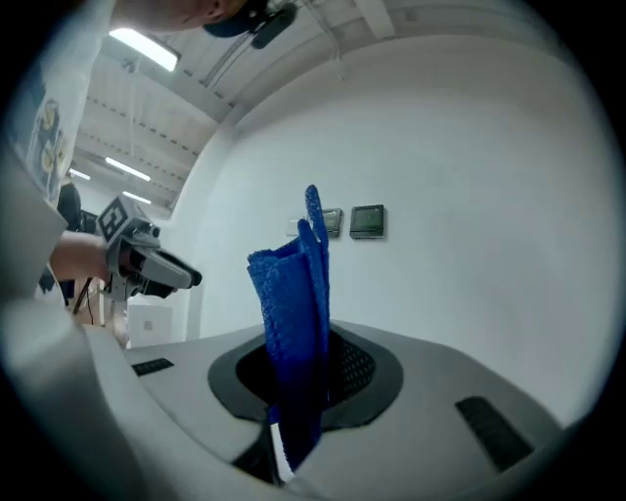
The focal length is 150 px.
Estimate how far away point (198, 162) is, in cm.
128.6
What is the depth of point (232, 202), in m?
0.94
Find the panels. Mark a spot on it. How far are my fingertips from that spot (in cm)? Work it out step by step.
Where the fingertips would meet: at (303, 316), depth ≈ 10.7 cm
Panels: at (369, 222), depth ≈ 36.0 cm
Ahead = object depth - fingertip depth = 36.0 - 10.7 = 25.3 cm
Right of the fingertips ≈ 15.1 cm
Down from the fingertips ≈ -11.6 cm
Total distance = √(ahead² + right² + down²) = √(25.3² + 15.1² + (-11.6)²) = 31.7 cm
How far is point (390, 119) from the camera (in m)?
0.41
